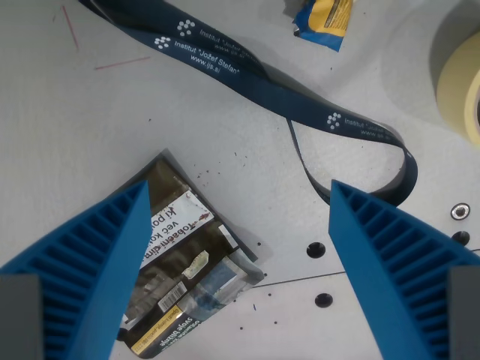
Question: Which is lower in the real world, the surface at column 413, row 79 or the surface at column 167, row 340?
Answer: It's the surface at column 413, row 79.

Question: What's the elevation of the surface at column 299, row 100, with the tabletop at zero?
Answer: Its height is 1.7 cm.

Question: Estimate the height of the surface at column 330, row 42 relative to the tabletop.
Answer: It's 2.2 cm up.

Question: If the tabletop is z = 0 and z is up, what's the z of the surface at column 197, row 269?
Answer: It's 1.9 cm up.

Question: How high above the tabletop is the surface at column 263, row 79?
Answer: Its height is 1.7 cm.

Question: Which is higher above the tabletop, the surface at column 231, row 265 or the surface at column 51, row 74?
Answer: It's the surface at column 231, row 265.

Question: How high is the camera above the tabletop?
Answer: The camera is at 36.1 cm.

